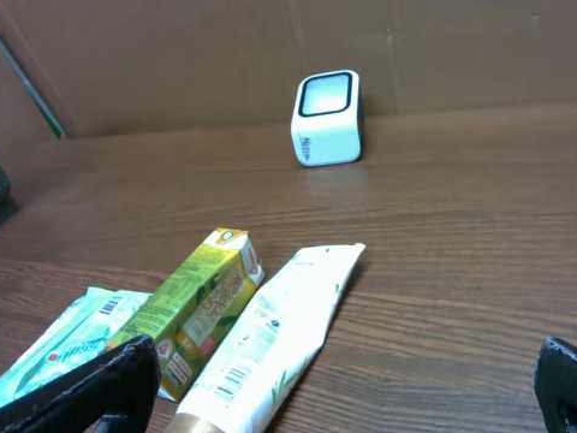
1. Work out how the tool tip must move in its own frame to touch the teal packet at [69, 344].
left 22.9 cm, then down 15.8 cm, then forward 17.1 cm
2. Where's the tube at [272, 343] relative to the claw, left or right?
left
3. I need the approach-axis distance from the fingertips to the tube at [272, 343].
roughly 13.8 cm
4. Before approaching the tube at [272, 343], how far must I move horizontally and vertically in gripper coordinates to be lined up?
left 5.2 cm, then down 12.3 cm
